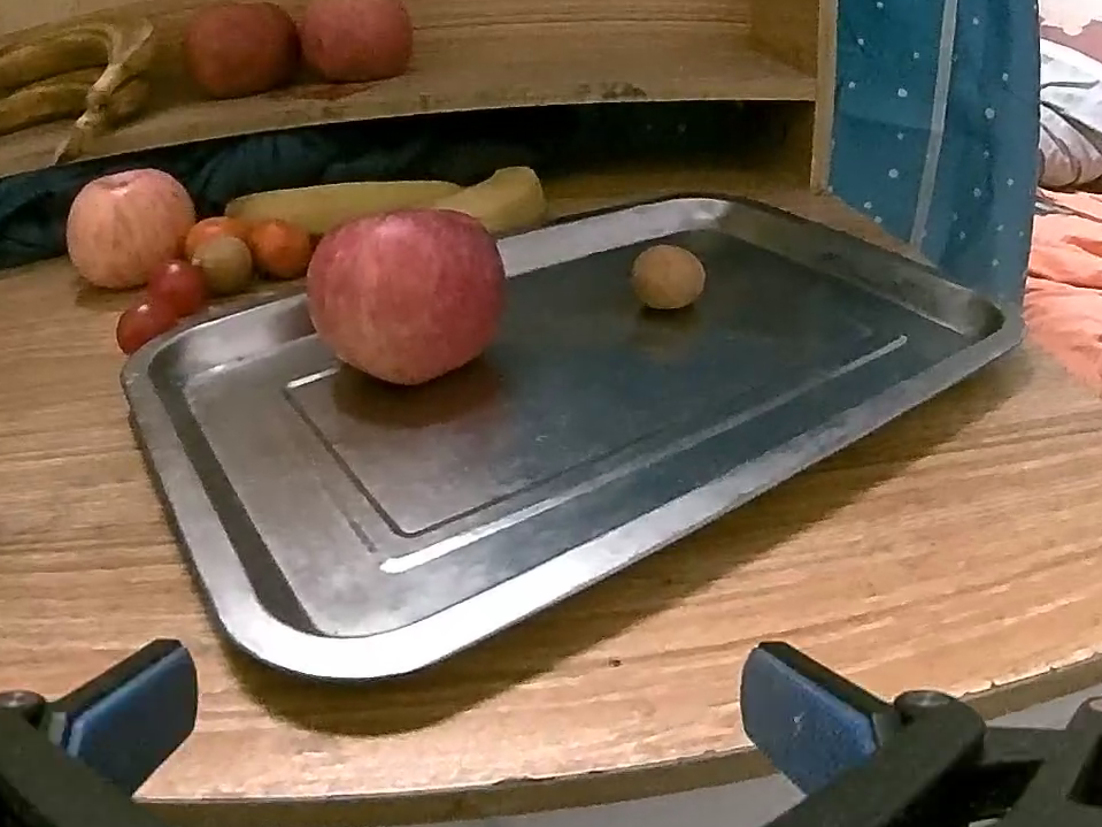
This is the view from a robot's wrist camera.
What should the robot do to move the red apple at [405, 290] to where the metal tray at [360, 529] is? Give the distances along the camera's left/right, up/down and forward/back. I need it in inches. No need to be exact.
Left by 0 inches, down by 3 inches and back by 1 inch.
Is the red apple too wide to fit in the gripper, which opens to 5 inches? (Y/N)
N.
